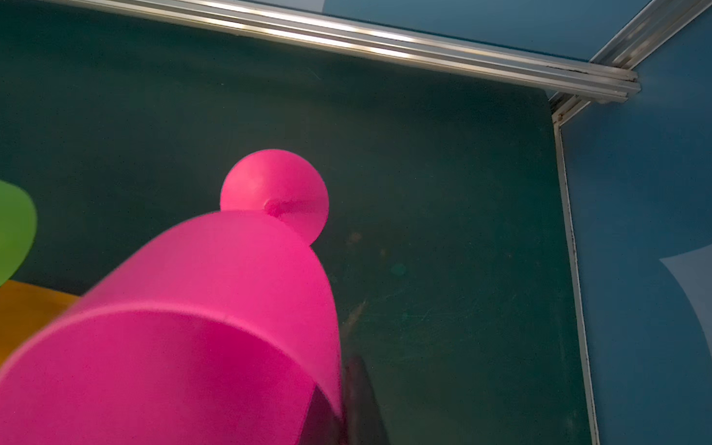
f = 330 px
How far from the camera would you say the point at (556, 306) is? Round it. The camera is 18 in from the point at (556, 306).
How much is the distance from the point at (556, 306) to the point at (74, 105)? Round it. About 28 in, straight-line.
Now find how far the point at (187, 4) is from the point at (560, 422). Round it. About 27 in, straight-line.
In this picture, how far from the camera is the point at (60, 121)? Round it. That's 17 in.
